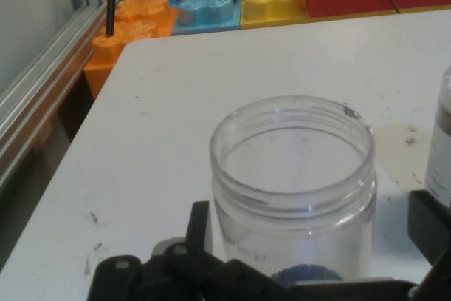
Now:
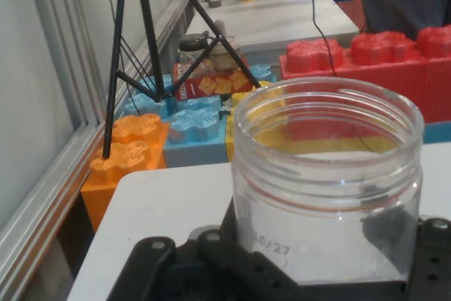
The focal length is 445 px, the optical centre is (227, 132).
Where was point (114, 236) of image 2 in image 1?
[118, 95]
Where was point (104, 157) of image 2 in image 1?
[107, 35]
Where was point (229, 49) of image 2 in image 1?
out of view
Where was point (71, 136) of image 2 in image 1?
[71, 15]
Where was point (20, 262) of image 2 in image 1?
[18, 128]
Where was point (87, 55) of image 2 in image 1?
out of view
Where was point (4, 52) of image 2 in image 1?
out of view
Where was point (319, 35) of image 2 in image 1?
out of view
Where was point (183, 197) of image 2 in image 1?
[195, 61]
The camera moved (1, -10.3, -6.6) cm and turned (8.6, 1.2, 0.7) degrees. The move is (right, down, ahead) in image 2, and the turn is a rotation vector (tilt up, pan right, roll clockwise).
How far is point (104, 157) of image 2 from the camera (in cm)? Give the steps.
Same point in image 1: (107, 35)
Lens distortion: small
Without the rotation = (107, 35) rotated by (-8.6, -1.2, -0.7) degrees = (99, 104)
Parallax in y = 104 - 157 = -53 px
Pixels from centre = 104 - 132 = -28 px
Depth = (focal length * move down - pixels from centre * move ahead) / parallax = (445 * (-10.3) - (-28) * (-6.6)) / (-53) = (-4583.5 - 184.8) / (-53) = -4768.3 / (-53) = 90.0 cm
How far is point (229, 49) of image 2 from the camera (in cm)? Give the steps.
Same point in image 1: out of view, so can't triangulate
Depth by eye ~ 108.1 cm
